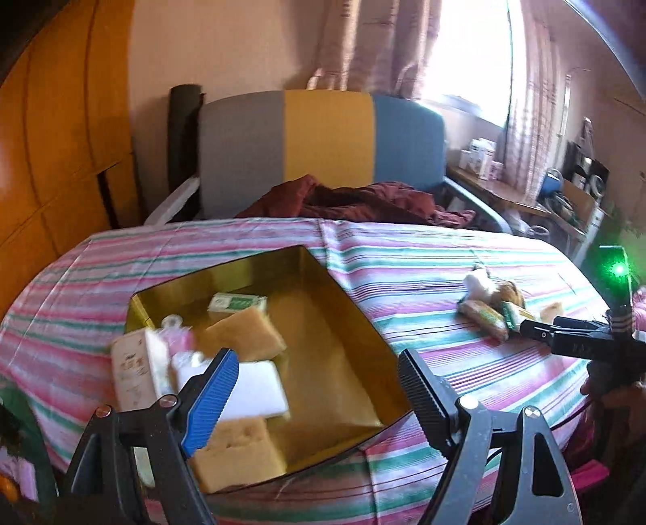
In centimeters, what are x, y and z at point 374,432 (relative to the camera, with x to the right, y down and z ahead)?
(5.7, 15.0, 21.2)

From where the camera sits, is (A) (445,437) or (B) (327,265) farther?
(B) (327,265)

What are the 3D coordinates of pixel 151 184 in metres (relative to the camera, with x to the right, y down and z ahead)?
(-0.958, -0.567, 1.122)

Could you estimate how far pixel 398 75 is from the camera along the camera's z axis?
0.820 meters

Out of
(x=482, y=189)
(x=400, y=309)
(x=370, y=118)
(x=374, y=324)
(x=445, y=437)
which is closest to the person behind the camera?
(x=445, y=437)

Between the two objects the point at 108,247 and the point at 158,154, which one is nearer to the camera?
the point at 108,247

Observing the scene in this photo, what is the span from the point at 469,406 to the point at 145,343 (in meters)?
0.254

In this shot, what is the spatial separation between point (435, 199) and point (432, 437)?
1200 mm

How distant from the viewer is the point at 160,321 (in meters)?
0.313

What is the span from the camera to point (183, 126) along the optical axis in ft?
2.777

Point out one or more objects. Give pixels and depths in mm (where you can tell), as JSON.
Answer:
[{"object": "small carton", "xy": [139, 366], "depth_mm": 181}, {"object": "dark red cloth", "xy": [355, 202], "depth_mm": 655}, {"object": "green-white packet", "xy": [236, 303], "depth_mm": 303}, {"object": "gold-lined box", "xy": [343, 323], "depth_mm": 312}, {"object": "white block", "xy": [259, 388], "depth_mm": 214}, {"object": "cluttered side desk", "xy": [525, 194]}]

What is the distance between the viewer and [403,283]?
0.392m

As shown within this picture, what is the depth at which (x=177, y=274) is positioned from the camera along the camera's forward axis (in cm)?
39.6

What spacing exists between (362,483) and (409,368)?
0.530ft

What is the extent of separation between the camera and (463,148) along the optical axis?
1.195 m

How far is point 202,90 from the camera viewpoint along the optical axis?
0.869 metres

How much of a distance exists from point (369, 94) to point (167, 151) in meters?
0.964

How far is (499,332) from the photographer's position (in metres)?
0.291
